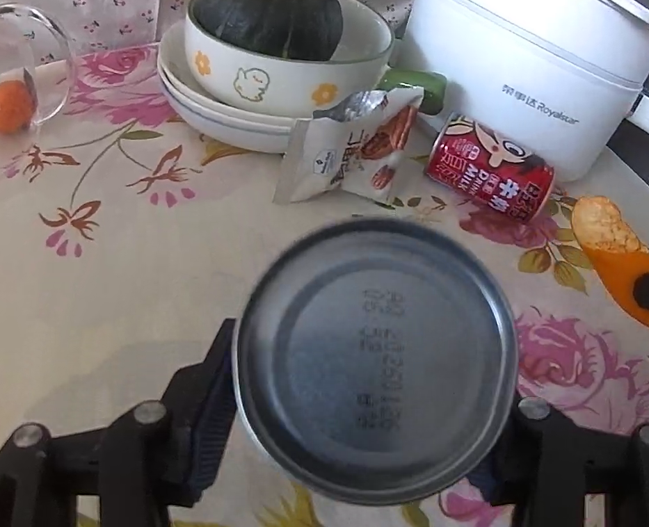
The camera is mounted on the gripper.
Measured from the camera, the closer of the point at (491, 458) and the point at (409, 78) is the point at (491, 458).
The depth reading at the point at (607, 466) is 0.066m.
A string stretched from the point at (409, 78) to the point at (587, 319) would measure 0.202m.
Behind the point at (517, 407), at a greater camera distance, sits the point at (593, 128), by 0.189m.
